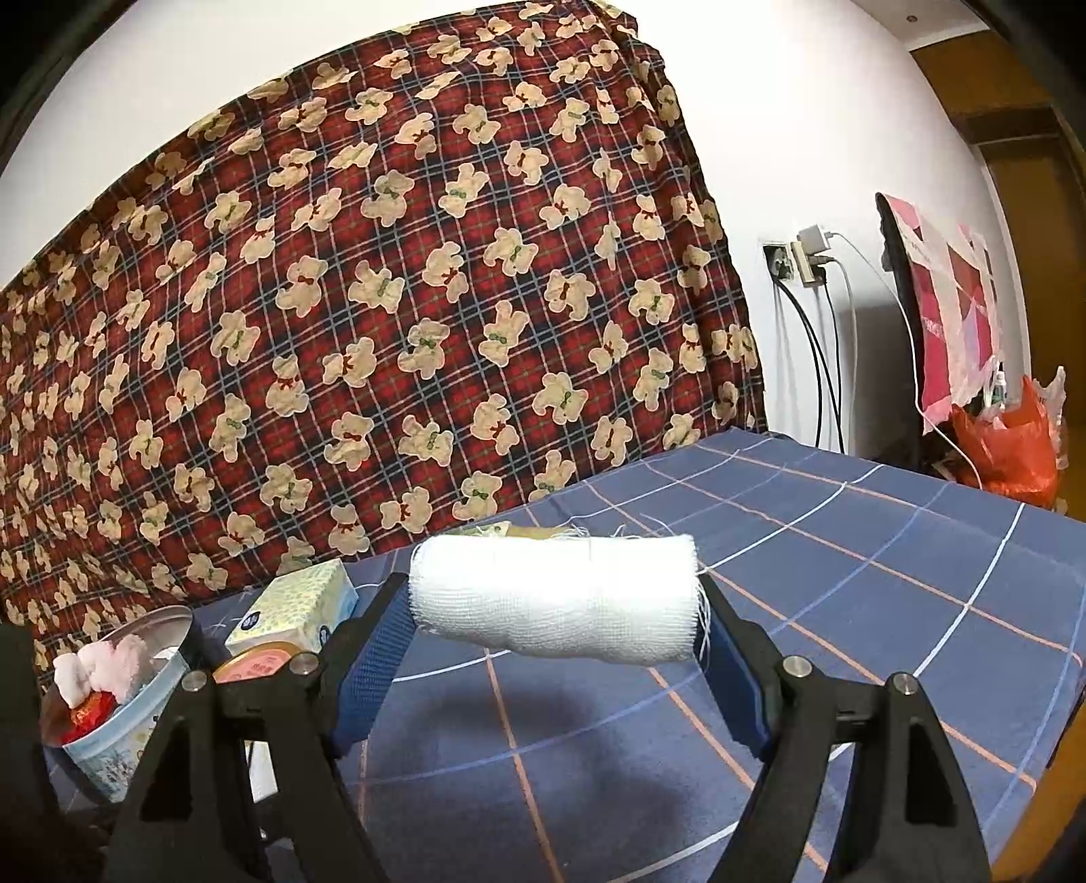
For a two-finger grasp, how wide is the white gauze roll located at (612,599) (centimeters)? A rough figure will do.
3 cm
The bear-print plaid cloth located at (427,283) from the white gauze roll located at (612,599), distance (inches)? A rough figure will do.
19 in
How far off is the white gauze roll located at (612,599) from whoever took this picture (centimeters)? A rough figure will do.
10 cm
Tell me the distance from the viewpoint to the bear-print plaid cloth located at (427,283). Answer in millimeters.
473 mm
